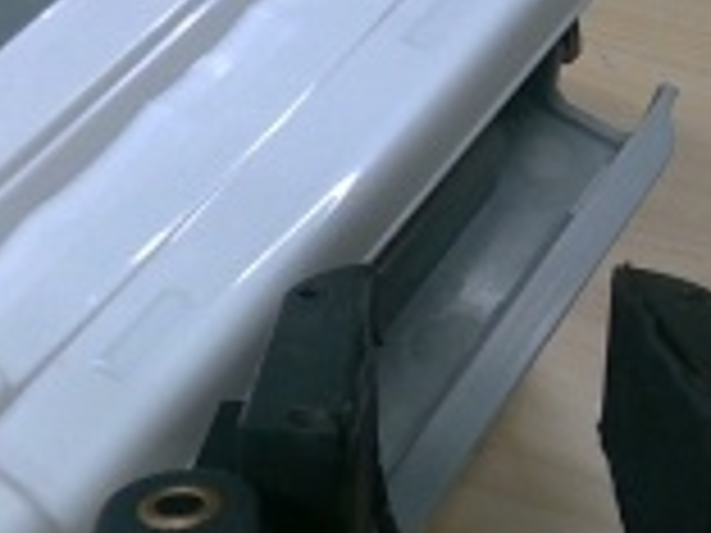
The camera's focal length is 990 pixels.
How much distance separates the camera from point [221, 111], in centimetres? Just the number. 14.5
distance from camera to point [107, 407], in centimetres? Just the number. 9.6
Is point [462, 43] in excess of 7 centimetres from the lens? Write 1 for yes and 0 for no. 1
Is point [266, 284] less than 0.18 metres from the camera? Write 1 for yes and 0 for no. 1
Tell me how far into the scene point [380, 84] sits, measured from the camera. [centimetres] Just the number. 13.2
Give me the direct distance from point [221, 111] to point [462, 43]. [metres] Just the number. 0.036
